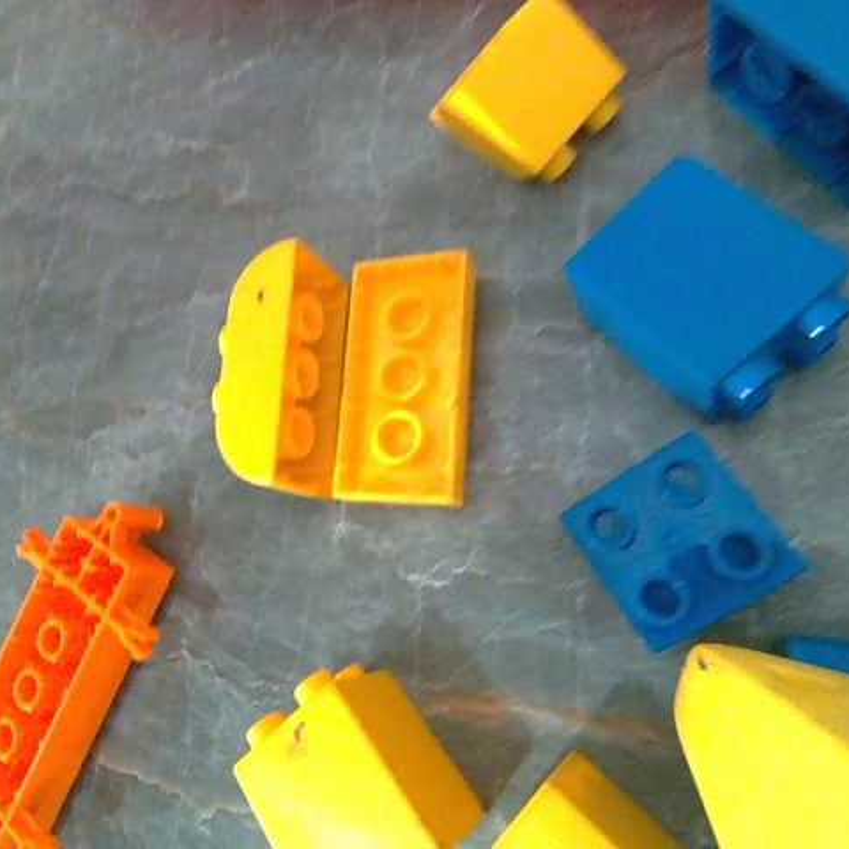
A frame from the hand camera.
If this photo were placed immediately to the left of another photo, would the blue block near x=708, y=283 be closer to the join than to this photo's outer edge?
yes
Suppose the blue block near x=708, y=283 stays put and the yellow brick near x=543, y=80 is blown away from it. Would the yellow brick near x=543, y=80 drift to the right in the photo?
no
